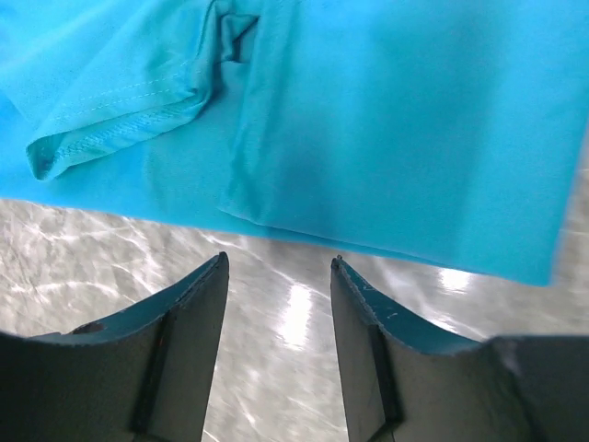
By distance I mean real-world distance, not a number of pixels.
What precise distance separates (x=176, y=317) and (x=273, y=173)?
0.129m

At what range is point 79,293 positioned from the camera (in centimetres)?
24.7

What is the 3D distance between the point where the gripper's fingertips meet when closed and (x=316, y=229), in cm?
6.0

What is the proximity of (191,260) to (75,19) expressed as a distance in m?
0.158

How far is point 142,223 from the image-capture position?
0.234 metres

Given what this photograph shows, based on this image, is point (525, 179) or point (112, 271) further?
point (112, 271)

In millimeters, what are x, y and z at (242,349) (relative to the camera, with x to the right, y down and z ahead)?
(-33, 81, 232)

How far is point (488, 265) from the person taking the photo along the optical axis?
0.187 m

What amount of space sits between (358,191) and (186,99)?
0.110m

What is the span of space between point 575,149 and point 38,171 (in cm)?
29.9

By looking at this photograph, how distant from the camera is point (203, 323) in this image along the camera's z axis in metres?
0.111

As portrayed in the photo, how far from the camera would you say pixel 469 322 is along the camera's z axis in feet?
0.682

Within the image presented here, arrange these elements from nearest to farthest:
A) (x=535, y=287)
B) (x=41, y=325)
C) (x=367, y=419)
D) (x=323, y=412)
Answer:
(x=367, y=419), (x=535, y=287), (x=323, y=412), (x=41, y=325)

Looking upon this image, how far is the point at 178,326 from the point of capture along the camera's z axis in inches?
3.39

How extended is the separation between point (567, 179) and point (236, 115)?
0.577 ft

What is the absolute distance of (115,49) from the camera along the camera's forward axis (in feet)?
0.648

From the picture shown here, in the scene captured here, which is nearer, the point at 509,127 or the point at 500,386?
the point at 500,386

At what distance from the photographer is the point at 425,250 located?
0.193m

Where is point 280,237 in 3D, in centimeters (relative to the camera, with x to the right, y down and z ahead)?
(-0.8, 0.8, 21.4)

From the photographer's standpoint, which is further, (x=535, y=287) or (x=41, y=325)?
(x=41, y=325)

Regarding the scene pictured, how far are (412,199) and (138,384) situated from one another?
0.163m

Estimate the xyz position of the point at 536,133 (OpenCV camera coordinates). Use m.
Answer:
(0.122, -0.045, 0.179)

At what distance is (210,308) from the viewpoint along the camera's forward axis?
119mm

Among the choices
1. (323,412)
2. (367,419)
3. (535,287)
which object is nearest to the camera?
(367,419)

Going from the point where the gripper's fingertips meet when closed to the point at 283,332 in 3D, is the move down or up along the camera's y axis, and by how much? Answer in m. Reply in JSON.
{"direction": "down", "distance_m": 0.051}

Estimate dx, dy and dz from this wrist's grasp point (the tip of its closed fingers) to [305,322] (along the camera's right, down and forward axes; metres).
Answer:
(0.013, 0.044, 0.074)

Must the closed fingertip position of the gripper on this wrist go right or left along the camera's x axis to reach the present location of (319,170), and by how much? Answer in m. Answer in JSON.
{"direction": "right", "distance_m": 0.021}
